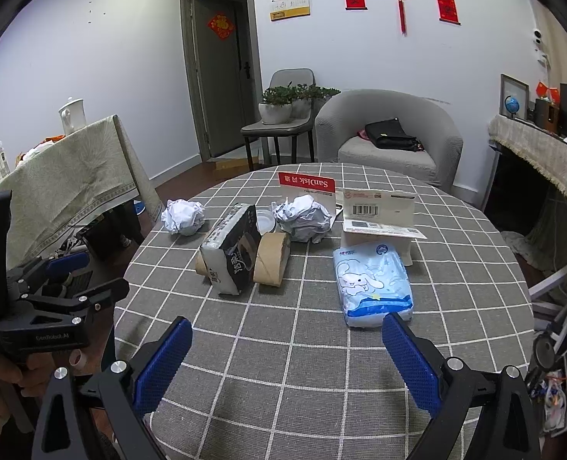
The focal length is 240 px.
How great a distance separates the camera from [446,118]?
0.870 m

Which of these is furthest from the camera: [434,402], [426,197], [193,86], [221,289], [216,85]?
[216,85]

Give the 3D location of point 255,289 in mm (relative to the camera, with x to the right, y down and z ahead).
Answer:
(-24, 51, 201)

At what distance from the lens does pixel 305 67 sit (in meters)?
1.424

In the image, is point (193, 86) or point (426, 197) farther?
point (193, 86)

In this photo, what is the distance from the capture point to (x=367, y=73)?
125.9 centimetres

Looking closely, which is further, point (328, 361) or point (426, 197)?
point (426, 197)

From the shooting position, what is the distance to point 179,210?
0.262m

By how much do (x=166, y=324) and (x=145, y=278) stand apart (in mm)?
74

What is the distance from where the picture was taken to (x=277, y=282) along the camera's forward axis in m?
0.187

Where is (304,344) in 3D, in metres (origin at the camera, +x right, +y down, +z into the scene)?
(0.014, 0.080, 0.152)

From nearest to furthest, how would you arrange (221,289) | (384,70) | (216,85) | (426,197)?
(221,289) → (426,197) → (384,70) → (216,85)

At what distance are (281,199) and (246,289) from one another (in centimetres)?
16.9

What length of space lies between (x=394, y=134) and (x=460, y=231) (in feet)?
3.577

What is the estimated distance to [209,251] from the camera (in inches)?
6.62

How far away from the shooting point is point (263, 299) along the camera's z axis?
0.190 metres

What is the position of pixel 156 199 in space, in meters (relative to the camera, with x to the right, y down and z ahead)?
(-0.431, -0.110, 0.717)

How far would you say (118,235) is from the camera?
3.861 ft

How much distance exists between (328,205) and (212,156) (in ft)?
8.097

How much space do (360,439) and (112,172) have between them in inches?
31.77

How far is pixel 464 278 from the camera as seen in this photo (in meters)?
0.180

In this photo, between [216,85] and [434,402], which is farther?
[216,85]

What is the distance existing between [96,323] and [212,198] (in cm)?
93.2
